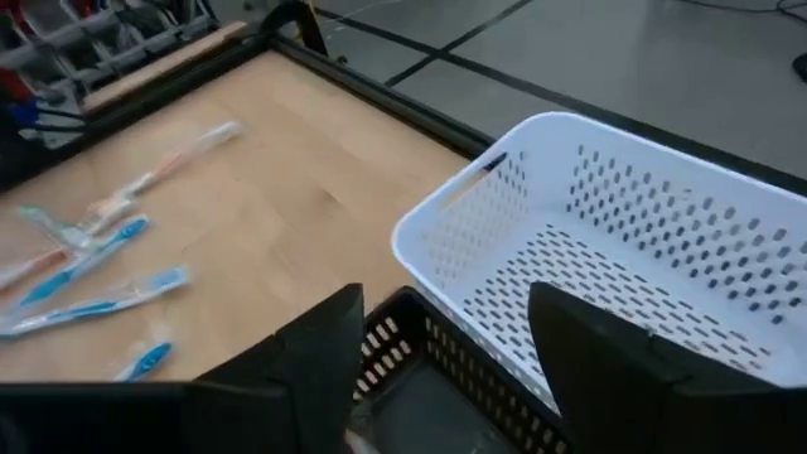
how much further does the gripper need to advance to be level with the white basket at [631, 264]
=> approximately 14.7 centimeters
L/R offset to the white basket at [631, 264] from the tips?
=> right 13.8 centimeters
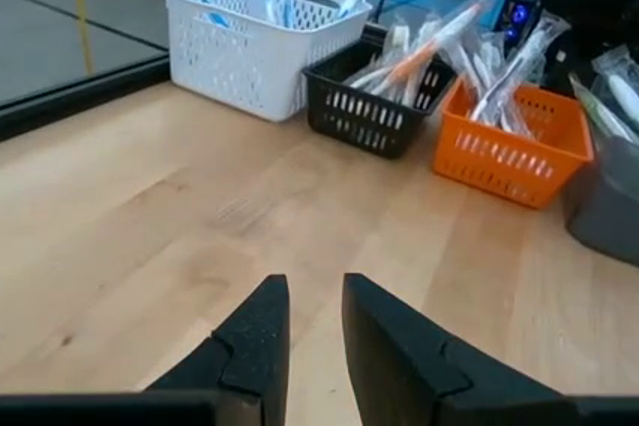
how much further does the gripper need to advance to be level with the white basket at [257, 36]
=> approximately 32.1 centimeters
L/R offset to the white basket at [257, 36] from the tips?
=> left 2.0 centimeters
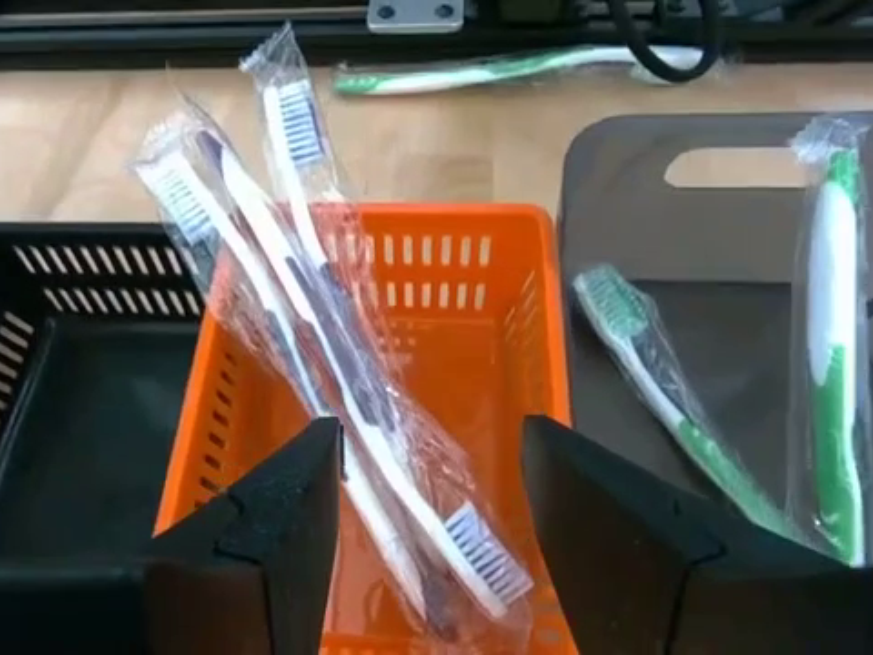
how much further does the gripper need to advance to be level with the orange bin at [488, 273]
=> approximately 11.8 centimeters
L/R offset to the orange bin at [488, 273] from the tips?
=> right 3.2 centimeters
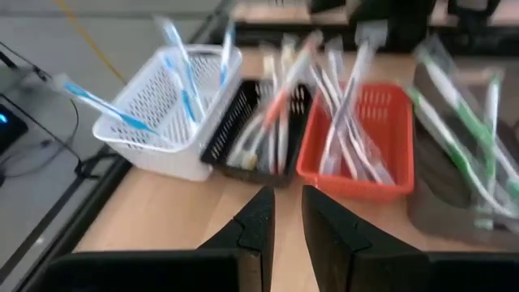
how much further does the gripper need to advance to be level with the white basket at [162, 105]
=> approximately 33.1 centimeters
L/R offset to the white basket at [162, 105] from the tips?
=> left 17.4 centimeters
